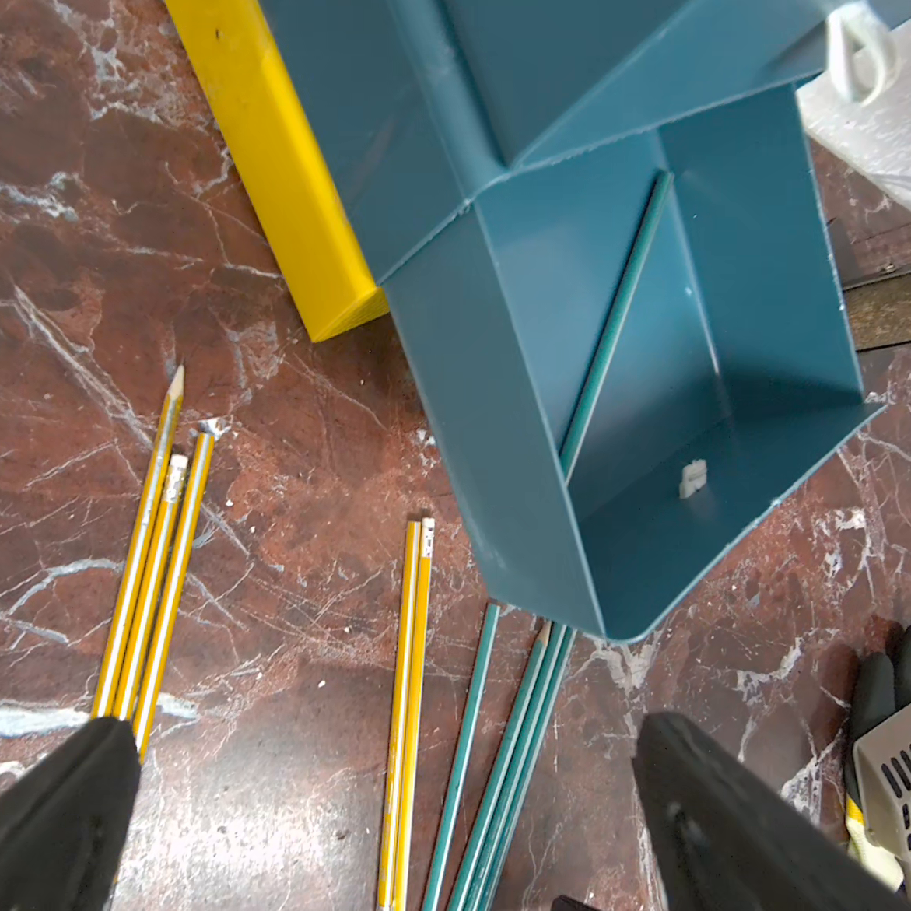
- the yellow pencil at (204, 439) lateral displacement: 0.080 m to the left.
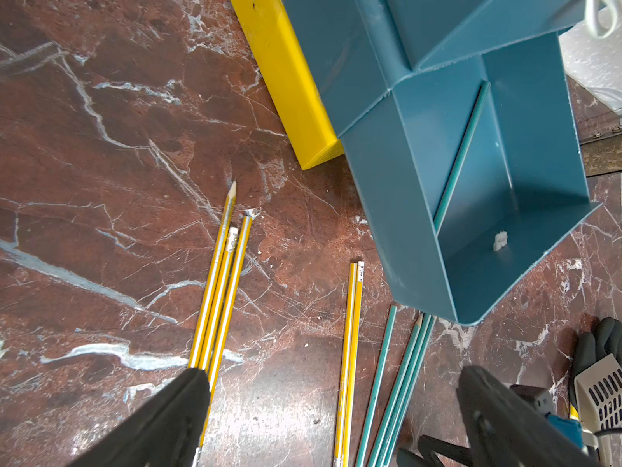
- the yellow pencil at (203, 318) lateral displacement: 0.102 m to the left.
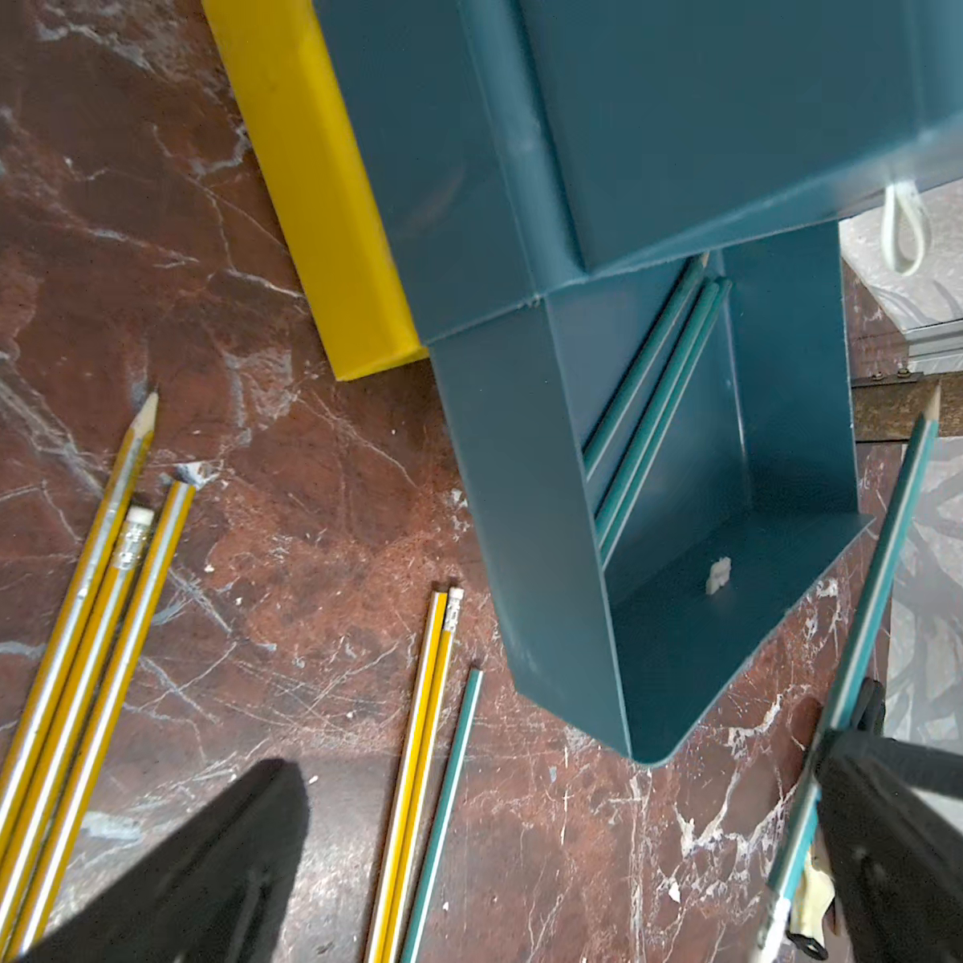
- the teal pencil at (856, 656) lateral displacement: 0.091 m to the right.
